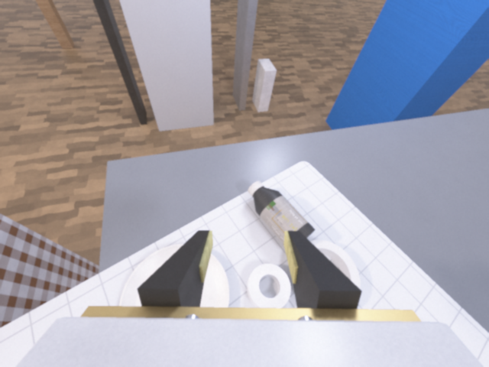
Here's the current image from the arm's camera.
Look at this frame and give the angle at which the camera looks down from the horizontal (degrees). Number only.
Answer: 55
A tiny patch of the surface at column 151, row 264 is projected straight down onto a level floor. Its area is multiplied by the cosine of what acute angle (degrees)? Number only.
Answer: 31
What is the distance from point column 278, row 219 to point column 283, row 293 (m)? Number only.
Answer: 0.106
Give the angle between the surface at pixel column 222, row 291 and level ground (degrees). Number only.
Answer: 33
